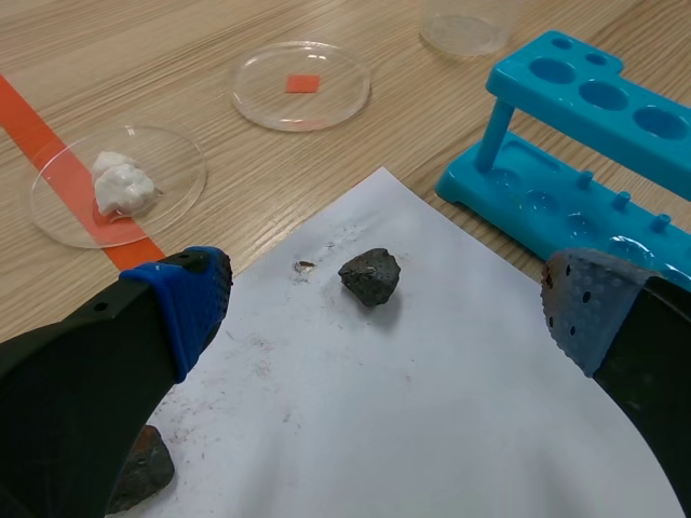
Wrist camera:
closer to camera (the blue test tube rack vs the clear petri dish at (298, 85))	The blue test tube rack.
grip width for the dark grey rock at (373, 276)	24 millimeters.
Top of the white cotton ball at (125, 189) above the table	16 millimeters.
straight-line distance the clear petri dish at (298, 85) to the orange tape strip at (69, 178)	147 millimeters.
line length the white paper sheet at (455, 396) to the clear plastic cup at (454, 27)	275 millimeters.
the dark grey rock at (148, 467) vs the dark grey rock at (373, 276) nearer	The dark grey rock at (148, 467).
